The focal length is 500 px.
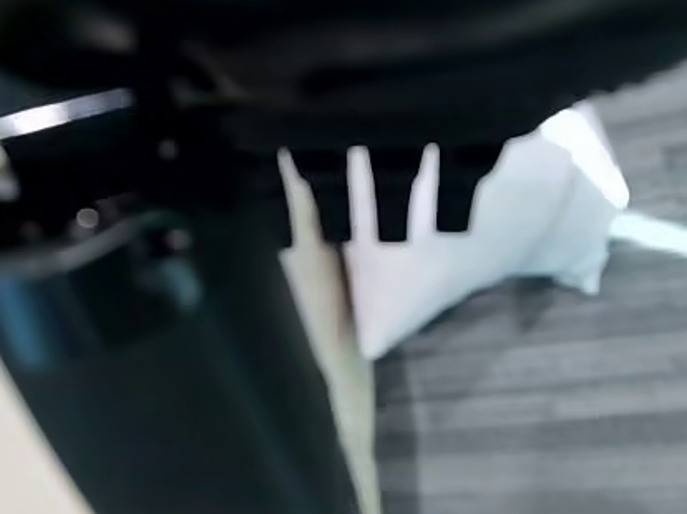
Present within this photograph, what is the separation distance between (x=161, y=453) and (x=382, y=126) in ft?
0.19

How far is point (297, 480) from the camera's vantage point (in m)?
0.09

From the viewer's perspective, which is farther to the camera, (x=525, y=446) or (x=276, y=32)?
(x=525, y=446)

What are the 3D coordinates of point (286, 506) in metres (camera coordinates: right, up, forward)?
(-0.010, -0.043, 0.089)

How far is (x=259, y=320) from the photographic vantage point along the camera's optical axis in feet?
0.26

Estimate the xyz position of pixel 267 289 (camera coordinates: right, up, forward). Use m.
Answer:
(-0.012, -0.005, 0.082)

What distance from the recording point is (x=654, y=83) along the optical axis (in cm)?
66.6

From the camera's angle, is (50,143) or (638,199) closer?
(50,143)

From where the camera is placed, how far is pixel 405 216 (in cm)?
13.2

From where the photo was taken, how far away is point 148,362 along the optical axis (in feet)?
0.23

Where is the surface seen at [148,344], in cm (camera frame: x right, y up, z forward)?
(-2.6, -1.2, 7.0)

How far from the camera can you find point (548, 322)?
0.62 meters

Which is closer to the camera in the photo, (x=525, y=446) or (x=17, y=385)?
(x=17, y=385)

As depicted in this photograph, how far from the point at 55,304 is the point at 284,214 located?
0.148 ft

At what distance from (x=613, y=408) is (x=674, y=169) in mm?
321

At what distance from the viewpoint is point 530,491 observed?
22.39 inches

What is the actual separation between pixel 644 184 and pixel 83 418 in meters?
0.72

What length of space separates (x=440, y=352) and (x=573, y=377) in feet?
0.54

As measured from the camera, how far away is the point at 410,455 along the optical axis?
0.63 metres

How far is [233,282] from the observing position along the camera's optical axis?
76 mm

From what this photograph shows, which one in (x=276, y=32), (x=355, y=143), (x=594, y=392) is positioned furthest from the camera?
(x=594, y=392)

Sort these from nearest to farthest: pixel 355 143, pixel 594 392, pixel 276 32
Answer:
pixel 276 32, pixel 355 143, pixel 594 392

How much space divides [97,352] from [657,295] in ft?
2.17
